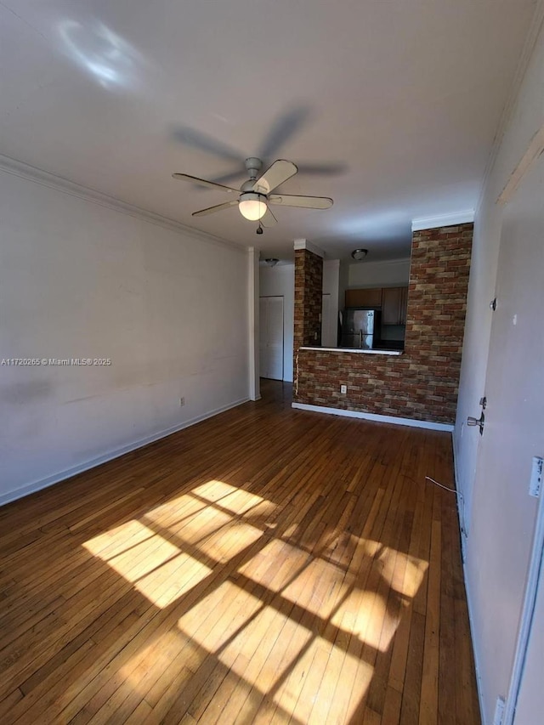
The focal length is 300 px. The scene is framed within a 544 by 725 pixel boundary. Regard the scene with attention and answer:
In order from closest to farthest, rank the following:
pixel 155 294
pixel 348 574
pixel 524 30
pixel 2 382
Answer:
pixel 524 30, pixel 348 574, pixel 2 382, pixel 155 294

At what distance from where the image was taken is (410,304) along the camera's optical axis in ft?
13.0

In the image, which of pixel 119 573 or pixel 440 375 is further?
pixel 440 375

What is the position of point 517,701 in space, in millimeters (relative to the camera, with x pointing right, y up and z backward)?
(661, -914, -815)

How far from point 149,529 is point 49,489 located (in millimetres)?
1151

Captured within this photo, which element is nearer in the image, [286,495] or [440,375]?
[286,495]

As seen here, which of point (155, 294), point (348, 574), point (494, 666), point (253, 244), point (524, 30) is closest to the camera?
point (494, 666)

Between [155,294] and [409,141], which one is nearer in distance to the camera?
[409,141]

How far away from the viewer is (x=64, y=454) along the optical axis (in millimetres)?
2779

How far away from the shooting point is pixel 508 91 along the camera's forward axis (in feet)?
5.11

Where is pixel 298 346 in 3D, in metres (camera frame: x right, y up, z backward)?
(0.44, 0.26, -4.91)

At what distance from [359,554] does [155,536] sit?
4.43 feet

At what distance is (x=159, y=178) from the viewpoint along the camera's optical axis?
256 cm

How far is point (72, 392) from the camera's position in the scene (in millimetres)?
2805

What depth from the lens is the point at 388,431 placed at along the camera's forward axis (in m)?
3.97

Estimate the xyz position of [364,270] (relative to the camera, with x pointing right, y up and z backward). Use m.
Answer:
(1.98, 1.97, -6.49)

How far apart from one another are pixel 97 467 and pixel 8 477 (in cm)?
71

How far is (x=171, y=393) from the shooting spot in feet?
12.7

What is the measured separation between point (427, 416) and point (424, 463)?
114 centimetres

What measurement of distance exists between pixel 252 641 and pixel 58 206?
3.39m

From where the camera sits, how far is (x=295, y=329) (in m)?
4.91

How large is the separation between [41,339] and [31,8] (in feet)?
6.81

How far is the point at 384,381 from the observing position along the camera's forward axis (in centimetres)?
430
